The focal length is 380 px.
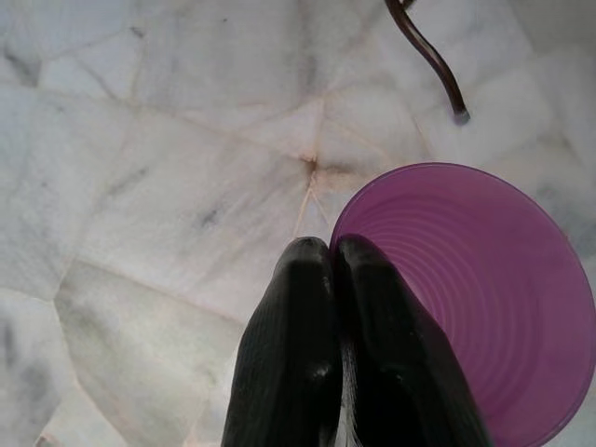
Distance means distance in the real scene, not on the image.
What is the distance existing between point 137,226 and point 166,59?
36.1 centimetres

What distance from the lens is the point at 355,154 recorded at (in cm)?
73.9

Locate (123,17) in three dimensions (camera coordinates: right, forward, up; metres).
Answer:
(-0.385, 0.813, 0.442)

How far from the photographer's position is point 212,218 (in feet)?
2.360

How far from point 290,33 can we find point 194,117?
0.898 feet

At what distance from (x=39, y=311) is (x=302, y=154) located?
1.870 feet

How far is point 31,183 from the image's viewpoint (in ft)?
2.433

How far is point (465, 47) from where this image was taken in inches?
32.11

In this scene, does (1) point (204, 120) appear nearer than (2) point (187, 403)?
No

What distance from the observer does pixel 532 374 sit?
0.353ft

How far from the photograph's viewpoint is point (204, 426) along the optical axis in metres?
0.647

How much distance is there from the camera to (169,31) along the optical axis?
80.6cm

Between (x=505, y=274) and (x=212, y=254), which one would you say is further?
(x=212, y=254)

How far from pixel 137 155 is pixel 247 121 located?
229 millimetres

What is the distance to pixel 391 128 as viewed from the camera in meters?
0.753

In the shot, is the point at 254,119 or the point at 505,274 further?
the point at 254,119

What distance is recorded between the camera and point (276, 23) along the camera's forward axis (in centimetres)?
81.0

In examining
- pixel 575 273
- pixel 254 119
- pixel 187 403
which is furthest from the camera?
pixel 254 119

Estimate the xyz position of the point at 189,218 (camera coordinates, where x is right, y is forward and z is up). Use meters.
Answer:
(-0.213, 0.720, 0.007)

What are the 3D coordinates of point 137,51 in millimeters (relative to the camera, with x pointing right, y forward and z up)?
(-348, 798, 361)

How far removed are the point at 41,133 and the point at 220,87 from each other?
378 mm

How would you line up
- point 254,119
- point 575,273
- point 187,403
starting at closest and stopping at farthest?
point 575,273, point 187,403, point 254,119

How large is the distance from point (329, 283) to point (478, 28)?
95.6 centimetres
